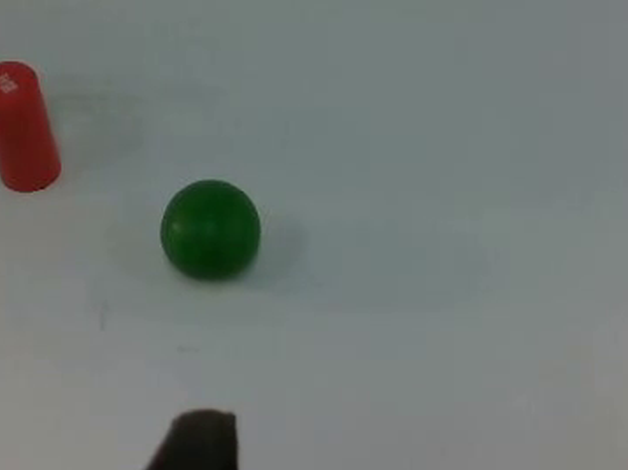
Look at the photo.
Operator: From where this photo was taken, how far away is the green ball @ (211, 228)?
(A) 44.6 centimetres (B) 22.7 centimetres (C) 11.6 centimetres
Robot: A
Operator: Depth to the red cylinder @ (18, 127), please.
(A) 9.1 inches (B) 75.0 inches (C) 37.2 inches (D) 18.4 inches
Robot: D
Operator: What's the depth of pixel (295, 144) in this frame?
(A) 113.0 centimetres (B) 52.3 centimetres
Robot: B
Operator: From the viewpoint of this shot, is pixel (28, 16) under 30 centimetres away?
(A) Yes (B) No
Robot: B
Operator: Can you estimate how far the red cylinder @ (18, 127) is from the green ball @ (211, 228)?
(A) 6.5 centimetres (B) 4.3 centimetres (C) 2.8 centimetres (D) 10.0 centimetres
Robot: D
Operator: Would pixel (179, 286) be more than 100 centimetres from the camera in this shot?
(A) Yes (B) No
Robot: B
